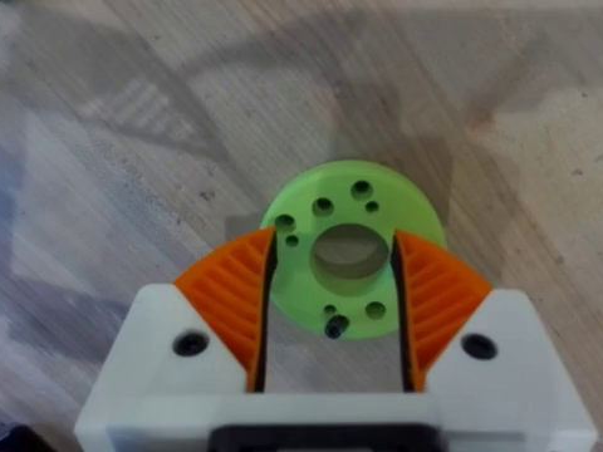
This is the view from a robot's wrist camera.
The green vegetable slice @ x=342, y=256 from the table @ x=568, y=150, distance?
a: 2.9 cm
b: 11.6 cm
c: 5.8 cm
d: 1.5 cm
b

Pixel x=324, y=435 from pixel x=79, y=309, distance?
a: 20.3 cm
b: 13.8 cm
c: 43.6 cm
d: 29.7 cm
a

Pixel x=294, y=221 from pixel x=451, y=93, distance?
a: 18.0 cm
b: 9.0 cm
b

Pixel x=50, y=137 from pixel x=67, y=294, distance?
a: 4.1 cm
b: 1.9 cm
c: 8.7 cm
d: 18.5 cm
c

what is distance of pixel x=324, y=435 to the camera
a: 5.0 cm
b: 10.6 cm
b

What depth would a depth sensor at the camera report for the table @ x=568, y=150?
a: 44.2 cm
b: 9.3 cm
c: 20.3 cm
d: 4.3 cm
c

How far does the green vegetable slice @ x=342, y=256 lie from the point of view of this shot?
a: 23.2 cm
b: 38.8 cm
a

